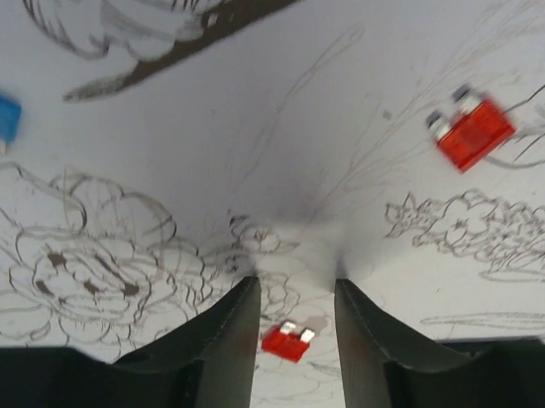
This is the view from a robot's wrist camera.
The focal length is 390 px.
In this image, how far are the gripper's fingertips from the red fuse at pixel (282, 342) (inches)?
1.4

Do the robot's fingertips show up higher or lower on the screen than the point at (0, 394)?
higher

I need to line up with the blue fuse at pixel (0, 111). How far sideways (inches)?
3.1 to the left

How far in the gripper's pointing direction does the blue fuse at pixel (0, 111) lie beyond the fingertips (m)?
0.017

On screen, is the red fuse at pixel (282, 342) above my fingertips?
no

